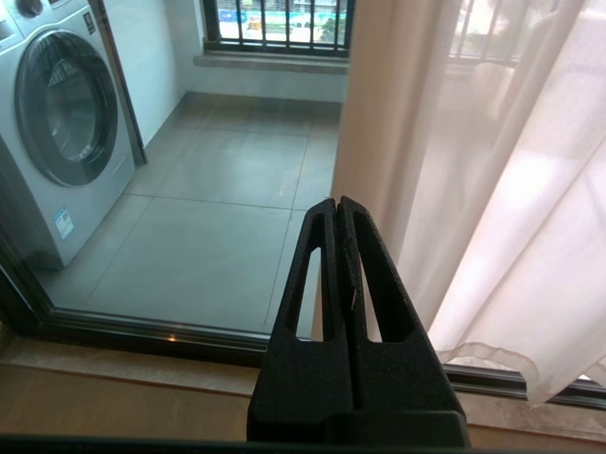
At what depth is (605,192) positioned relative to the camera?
2.073 ft

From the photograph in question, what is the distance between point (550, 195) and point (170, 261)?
3.688 ft

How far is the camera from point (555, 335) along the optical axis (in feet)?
2.923

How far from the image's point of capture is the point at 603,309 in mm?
809

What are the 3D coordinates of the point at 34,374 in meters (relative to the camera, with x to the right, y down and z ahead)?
(-0.756, 0.416, 1.127)

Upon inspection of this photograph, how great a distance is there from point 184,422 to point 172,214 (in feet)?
2.477

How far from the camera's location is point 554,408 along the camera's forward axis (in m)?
1.106

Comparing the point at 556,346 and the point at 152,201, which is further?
the point at 152,201

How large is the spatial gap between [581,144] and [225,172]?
132.6cm

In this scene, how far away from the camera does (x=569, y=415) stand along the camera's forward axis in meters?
1.088

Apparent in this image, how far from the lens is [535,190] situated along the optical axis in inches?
25.10

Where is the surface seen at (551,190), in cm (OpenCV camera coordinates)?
(39.0, -5.8, 63.7)

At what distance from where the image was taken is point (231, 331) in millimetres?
1204

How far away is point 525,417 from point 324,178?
1.035 meters

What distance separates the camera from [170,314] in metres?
1.226

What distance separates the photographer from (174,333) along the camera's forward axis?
118.8cm

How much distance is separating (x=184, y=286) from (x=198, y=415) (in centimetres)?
39.7

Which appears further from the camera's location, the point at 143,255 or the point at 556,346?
the point at 143,255

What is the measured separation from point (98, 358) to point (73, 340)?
0.100 m

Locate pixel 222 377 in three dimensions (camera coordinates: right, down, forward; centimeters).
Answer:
(-23.2, 43.0, 115.3)

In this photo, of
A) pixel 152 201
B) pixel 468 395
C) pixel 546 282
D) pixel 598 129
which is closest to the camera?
pixel 598 129

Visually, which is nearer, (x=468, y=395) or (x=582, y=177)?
(x=582, y=177)

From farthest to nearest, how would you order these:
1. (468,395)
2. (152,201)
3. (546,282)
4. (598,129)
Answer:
1. (152,201)
2. (468,395)
3. (546,282)
4. (598,129)
